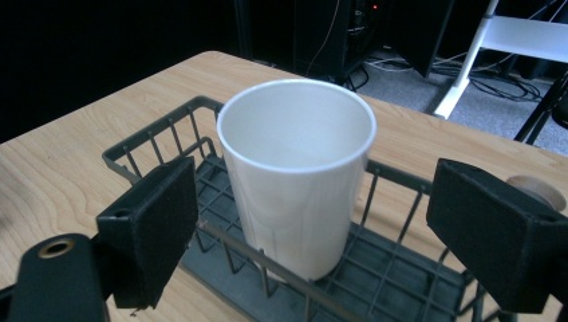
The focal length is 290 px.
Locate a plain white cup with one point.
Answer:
[295,167]

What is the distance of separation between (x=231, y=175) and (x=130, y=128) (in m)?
0.314

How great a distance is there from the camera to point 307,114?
171 millimetres

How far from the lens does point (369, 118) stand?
136mm

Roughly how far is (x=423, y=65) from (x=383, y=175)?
1.528 meters

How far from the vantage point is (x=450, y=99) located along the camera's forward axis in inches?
57.52

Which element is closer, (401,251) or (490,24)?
(401,251)

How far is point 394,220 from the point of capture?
26.8 centimetres

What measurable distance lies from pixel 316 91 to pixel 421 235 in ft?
0.575

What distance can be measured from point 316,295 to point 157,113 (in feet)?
1.210

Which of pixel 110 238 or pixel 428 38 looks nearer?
pixel 110 238

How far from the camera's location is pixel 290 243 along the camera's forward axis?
0.470ft

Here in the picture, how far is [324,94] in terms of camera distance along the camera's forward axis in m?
0.159

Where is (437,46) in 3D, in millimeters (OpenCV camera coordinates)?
(732, -544, 1377)

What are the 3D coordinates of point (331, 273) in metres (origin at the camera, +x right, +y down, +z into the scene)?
(0.032, 0.075, 0.194)

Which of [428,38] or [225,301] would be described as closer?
[225,301]

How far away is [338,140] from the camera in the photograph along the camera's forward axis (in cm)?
17.0

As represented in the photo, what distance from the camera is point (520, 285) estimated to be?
6.4 centimetres
